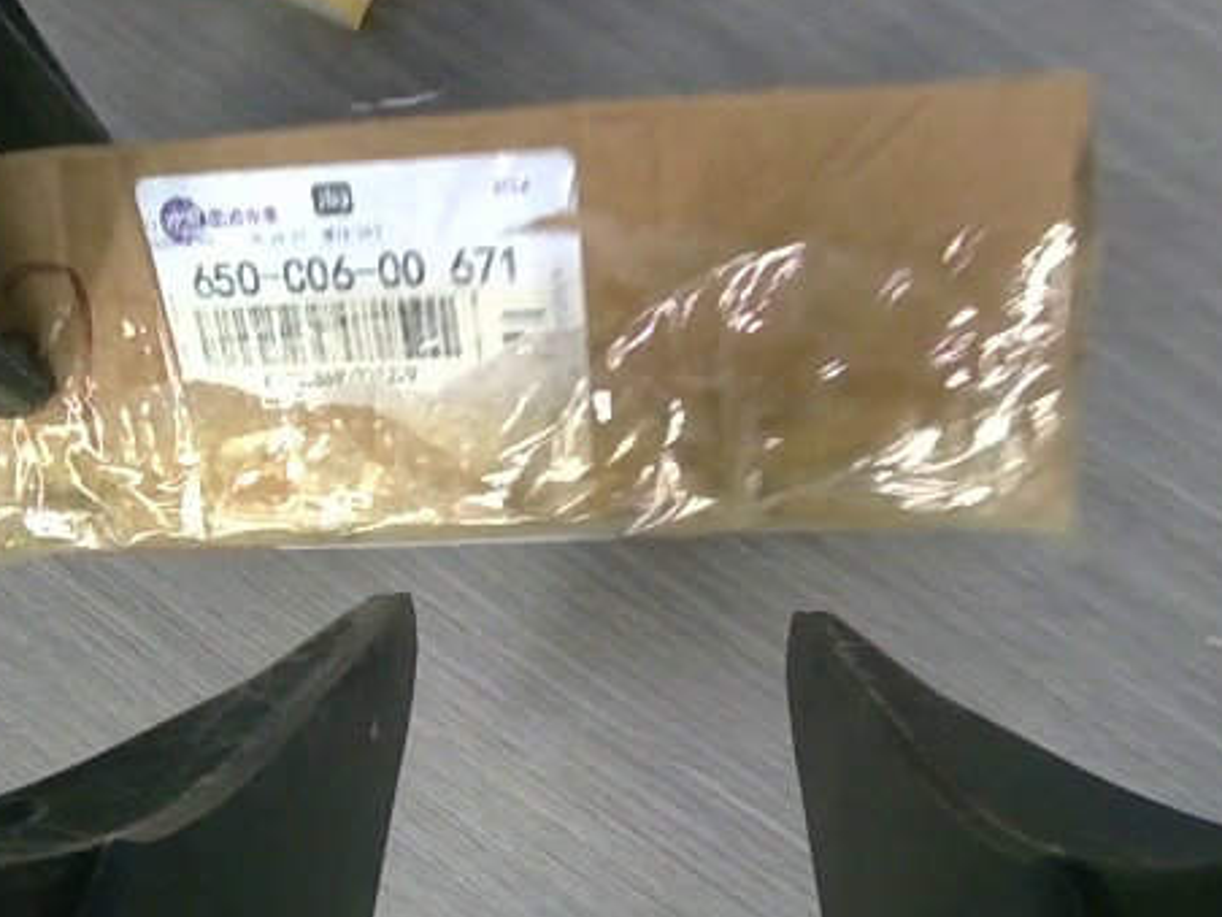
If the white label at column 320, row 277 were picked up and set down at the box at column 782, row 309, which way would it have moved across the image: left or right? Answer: Right
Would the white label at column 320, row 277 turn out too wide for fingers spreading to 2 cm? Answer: Yep
